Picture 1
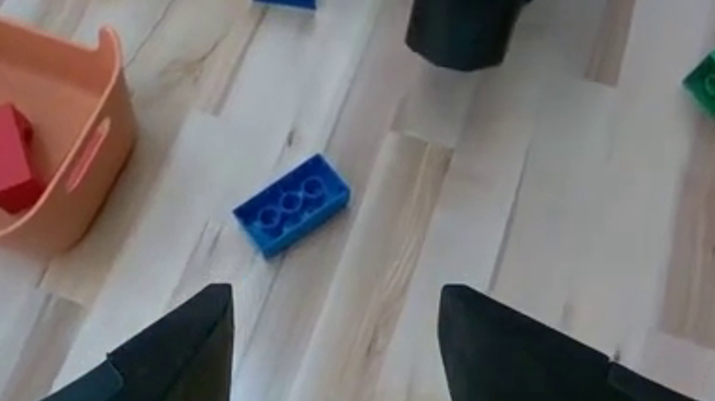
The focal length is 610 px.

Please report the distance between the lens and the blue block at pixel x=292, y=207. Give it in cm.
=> Looks like 36.8 centimeters.
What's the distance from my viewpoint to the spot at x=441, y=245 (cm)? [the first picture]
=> Estimated at 37.7 centimeters.
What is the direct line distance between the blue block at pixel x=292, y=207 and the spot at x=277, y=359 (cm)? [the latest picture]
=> It's about 9.0 centimeters.
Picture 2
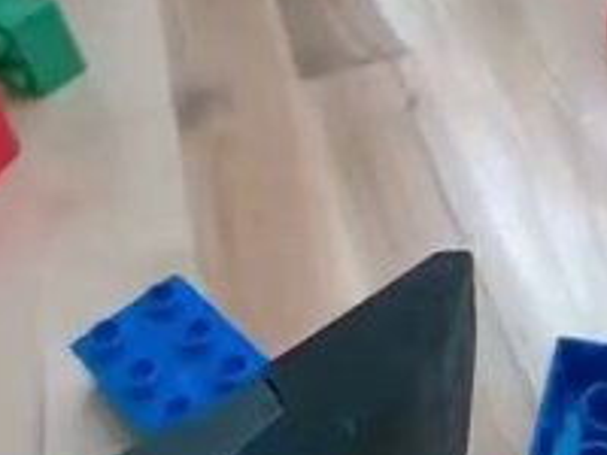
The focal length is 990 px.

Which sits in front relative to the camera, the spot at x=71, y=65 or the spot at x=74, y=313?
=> The spot at x=74, y=313 is the nearer one.
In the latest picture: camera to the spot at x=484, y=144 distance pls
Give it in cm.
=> 32.5 centimeters from the camera.
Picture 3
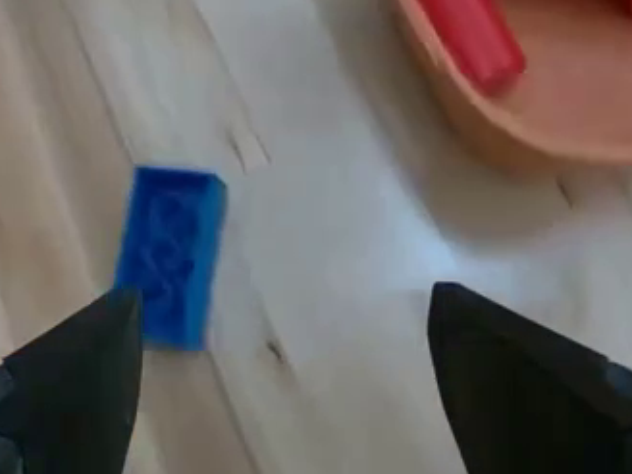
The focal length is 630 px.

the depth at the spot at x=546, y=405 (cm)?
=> Roughly 7.8 centimeters from the viewpoint.
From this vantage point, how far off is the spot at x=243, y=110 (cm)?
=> Looks like 25.5 centimeters.
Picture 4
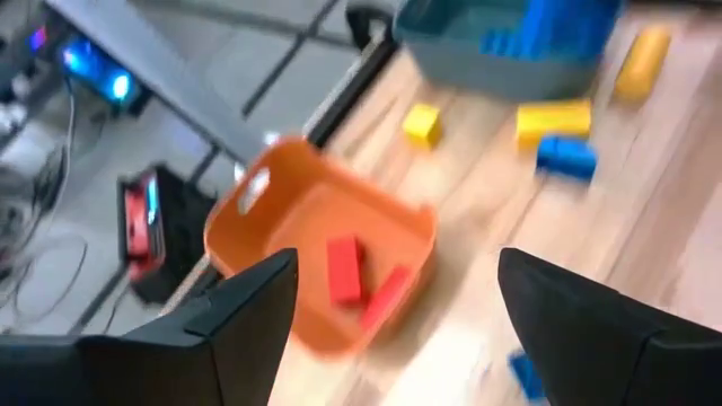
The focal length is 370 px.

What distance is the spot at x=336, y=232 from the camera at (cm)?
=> 39.2 centimeters, roughly.
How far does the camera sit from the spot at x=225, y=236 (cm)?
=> Its depth is about 36.8 centimeters.
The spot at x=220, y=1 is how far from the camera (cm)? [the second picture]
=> 40.5 centimeters from the camera.
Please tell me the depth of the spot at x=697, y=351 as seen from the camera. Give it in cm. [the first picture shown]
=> 36.1 centimeters from the camera.
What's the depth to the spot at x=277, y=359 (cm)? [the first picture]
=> Maybe 34.6 centimeters.
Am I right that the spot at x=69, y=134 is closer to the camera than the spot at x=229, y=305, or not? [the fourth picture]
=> No
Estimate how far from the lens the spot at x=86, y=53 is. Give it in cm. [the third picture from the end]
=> Roughly 39.7 centimeters from the viewpoint.
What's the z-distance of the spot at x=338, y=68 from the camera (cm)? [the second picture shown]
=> Roughly 36.3 centimeters.
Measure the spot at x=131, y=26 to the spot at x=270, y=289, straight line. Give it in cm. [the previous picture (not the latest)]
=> Roughly 13.5 centimeters.
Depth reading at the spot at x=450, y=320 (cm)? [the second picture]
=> Depth: 9.1 centimeters.
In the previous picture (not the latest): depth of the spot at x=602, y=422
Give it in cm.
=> Looks like 6.9 centimeters.
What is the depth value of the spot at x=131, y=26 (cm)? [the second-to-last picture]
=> Around 26.8 centimeters.
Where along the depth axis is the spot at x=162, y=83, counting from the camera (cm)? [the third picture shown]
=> About 26.2 centimeters.
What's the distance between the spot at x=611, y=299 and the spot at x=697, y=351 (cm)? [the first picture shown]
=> roughly 5.2 centimeters
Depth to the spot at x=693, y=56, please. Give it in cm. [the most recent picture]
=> Approximately 34.3 centimeters.
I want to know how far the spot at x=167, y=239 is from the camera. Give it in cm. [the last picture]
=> Approximately 118.3 centimeters.
